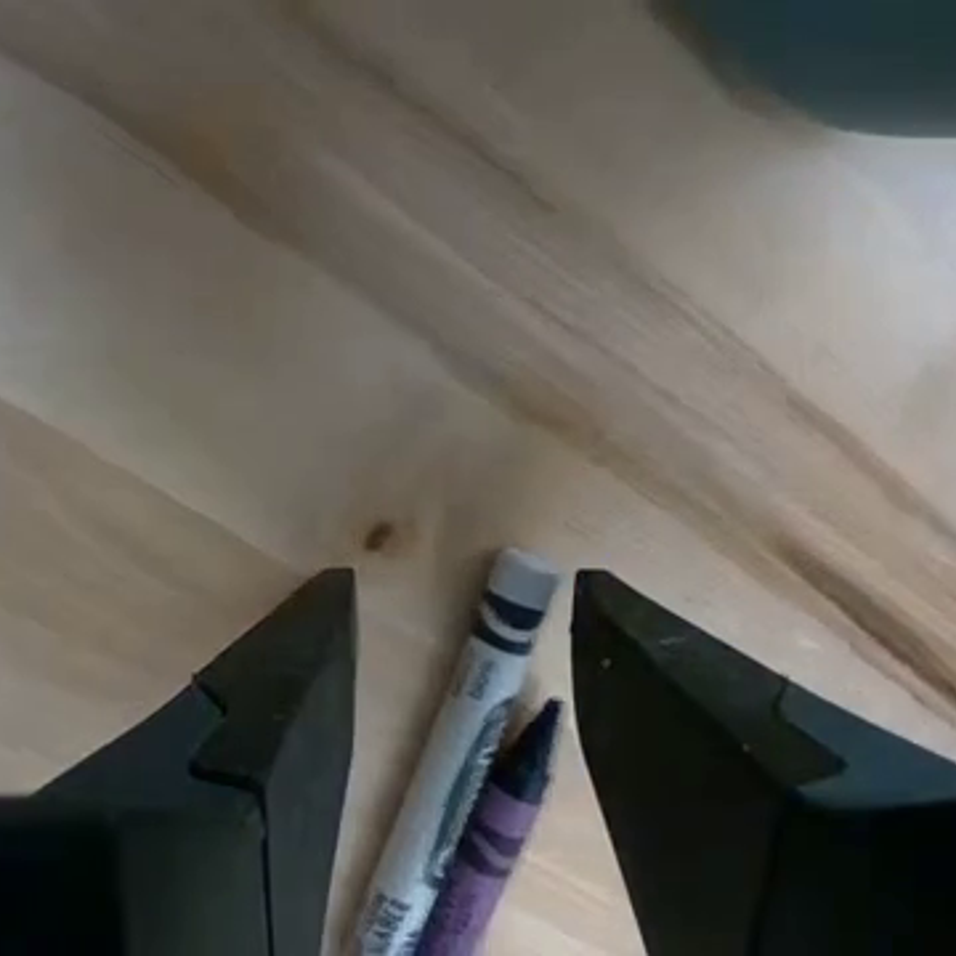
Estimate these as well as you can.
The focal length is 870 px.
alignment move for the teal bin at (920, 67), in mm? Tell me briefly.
Move the gripper 39mm to the right and 63mm up.

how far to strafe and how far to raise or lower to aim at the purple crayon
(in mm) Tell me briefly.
Approximately 4mm to the right and 29mm down.

